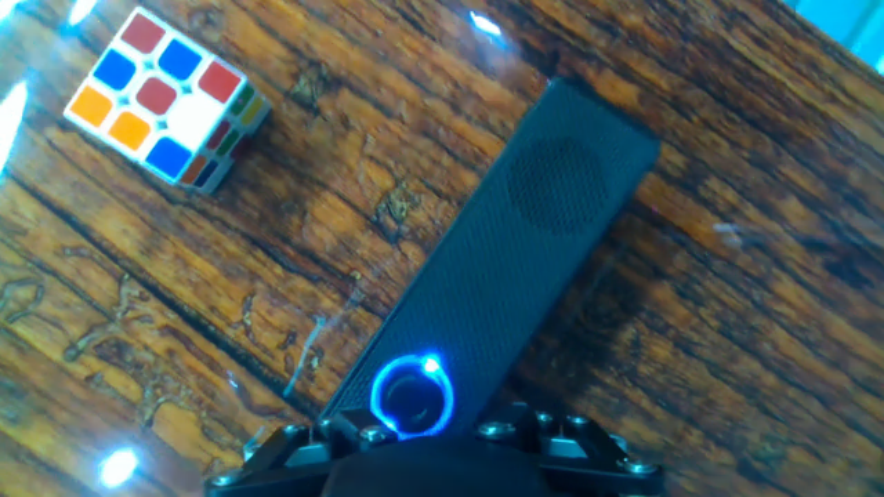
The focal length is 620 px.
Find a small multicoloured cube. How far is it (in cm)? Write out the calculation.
Position in the image: (167, 104)
Endpoints: (134, 160), (206, 51)
Apparent span = √((206 - 134)² + (160 - 51)²) = 131 px
Real span ≈ 5.5 cm
Depth = focal length · real span / apparent span = 620 · 5.5 / 131 = 26.0 cm
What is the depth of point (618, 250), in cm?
33.9
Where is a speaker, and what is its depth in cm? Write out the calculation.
Position in the image: (575, 160)
Endpoints: (442, 242), (548, 314)
Apparent span = √((548 - 442)² + (314 - 242)²) = 128 px
Real span ≈ 5.8 cm
Depth = focal length · real span / apparent span = 620 · 5.8 / 128 = 28.1 cm
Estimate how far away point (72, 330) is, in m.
0.32
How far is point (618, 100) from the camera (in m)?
0.34
